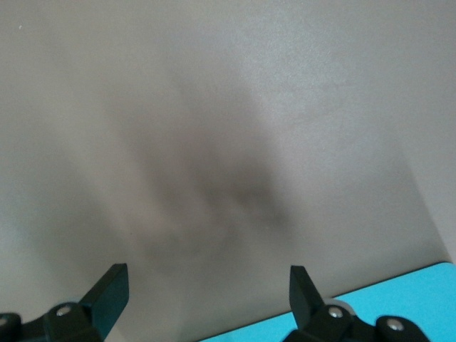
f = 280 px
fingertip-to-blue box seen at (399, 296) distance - 0.207m
